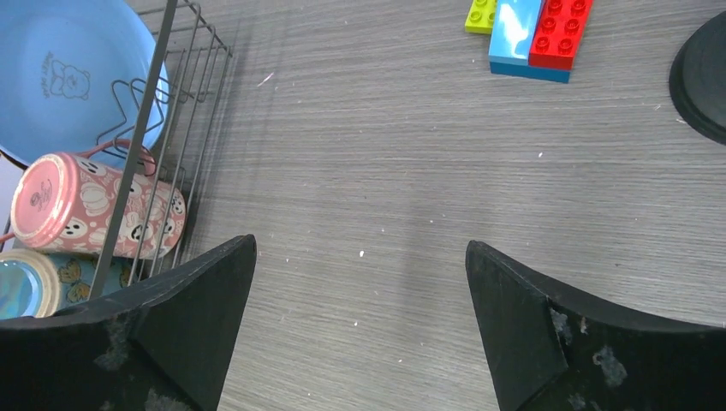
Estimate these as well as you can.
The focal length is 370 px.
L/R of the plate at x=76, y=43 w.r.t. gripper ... left
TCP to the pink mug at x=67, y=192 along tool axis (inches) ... 5
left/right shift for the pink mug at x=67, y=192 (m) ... left 0.25
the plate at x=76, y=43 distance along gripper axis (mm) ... 281
